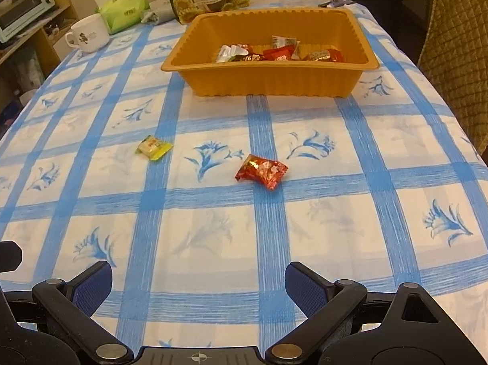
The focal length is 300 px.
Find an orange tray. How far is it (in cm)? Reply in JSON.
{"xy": [320, 28], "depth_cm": 42.4}
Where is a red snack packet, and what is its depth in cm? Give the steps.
Location: (262, 170)
Opposite edges: (241, 165), (281, 178)
Size in the image = √((281 - 241)² + (178 - 165)²) = 42 px
Real size ≈ 4.2 cm
Depth = focal length × real size / size in the image = 300 × 4.2 / 42 = 30.0 cm
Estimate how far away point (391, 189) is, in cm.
25.5
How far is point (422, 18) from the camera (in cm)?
180.5
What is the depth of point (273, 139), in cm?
33.1
